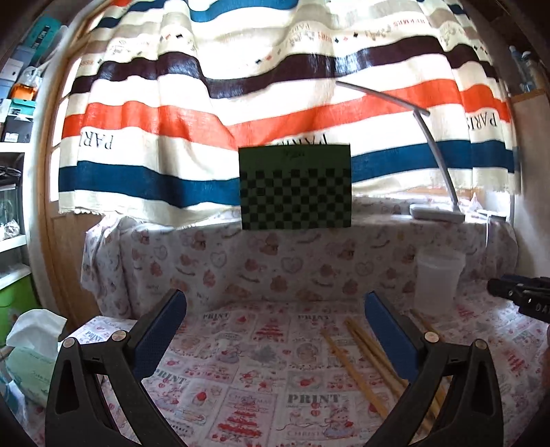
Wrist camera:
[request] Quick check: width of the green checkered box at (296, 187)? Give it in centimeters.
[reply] 17.0 cm
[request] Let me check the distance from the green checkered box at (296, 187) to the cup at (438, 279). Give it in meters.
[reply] 0.270 m
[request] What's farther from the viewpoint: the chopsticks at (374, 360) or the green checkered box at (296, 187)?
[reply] the green checkered box
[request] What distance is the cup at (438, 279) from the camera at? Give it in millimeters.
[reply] 248 mm
